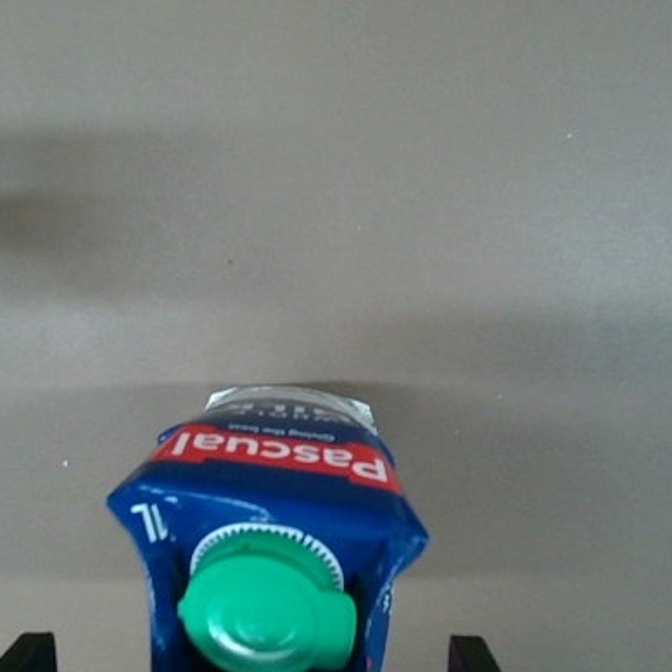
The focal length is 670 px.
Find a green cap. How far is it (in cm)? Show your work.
Position in the image: (263, 608)
Endpoints: (192, 574), (353, 646)
Apparent span = sqrt((353 - 192)^2 + (646 - 574)^2) = 176 px
Actual span: about 3.5 cm
Depth = focal length * actual span / apparent span = 670 * 3.5 / 176 = 13.3 cm
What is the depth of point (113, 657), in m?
0.345
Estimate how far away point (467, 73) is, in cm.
29.3
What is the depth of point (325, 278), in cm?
30.9
